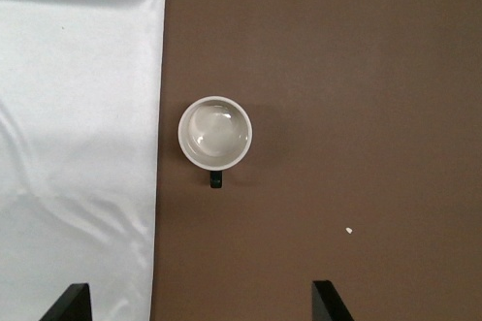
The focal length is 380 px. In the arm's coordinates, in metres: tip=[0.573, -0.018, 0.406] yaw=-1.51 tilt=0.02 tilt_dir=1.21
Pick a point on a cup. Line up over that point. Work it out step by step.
Cup: pixel (215, 132)
Spot straight below the gripper: (220, 170)
Offset right in the image ~ -0.009 m
Offset up in the image ~ 0.044 m
Image right, in the arm's axes = (cos(yaw), sin(yaw)) = (cos(-1.51), sin(-1.51)) = (0.061, -0.998)
Image up, in the arm's axes = (-sin(yaw), cos(yaw)) = (0.998, 0.061)
Move = offset right * image right + offset up * image up = -0.009 * (0.061, -0.998) + 0.044 * (0.998, 0.061) = (0.043, 0.012) m
New position = tip + move = (0.573, -0.018) + (0.043, 0.012) = (0.616, -0.006) m
Length of the move = sqrt(0.043**2 + 0.012**2) = 0.045 m
Lined up before the move (within 0.02 m)? 0.045 >= 0.02, so no
